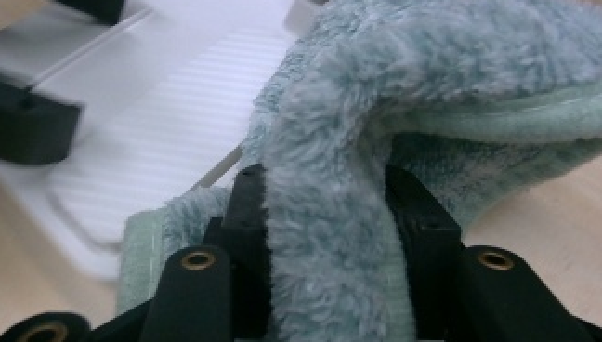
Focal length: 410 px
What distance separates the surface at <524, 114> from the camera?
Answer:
roughly 2.9 inches
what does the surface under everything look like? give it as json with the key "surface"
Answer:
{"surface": "light wood-like tabletop"}
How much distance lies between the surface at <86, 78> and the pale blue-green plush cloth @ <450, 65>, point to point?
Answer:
roughly 4.8 inches
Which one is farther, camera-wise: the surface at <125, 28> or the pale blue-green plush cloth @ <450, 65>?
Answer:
the surface at <125, 28>
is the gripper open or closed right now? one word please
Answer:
closed
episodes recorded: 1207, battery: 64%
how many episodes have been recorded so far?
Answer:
1207 episodes have been recorded so far.
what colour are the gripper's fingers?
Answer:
the gripper's fingers are black.
